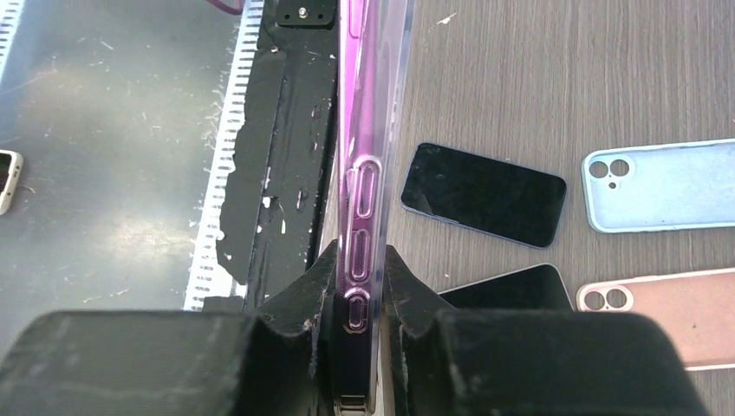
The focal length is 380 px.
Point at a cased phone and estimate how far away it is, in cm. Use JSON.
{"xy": [11, 159], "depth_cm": 45.3}
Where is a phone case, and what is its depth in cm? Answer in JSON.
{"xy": [672, 194], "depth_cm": 33.0}
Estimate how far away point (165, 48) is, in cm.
45.9
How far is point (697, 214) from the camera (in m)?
0.32
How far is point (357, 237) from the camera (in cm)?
8.4
